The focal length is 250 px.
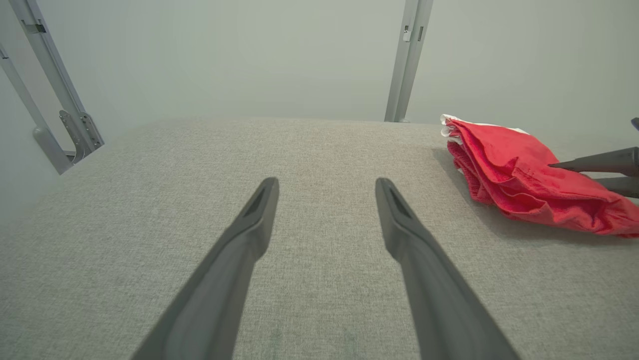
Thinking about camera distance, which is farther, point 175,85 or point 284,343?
point 175,85

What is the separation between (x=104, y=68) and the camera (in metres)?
0.697

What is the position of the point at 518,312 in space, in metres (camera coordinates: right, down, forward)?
(0.150, 0.106, 0.176)

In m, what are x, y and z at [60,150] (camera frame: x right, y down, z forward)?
(-0.804, -0.066, 0.716)

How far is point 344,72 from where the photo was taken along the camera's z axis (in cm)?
69.1

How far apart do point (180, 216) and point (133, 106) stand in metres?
0.744

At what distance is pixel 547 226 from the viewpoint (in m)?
0.237

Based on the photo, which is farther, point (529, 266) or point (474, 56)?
point (474, 56)

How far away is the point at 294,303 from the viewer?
0.590ft

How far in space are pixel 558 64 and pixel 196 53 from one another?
3.360 feet

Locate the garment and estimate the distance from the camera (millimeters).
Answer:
[518,174], 212 millimeters

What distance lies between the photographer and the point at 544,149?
0.868 feet

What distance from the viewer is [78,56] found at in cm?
67.6

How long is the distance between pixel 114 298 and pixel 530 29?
37.86 inches

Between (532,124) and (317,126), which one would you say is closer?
(317,126)

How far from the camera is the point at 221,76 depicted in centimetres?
70.7

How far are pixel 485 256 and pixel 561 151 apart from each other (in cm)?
30.9

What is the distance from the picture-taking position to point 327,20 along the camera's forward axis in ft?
2.028
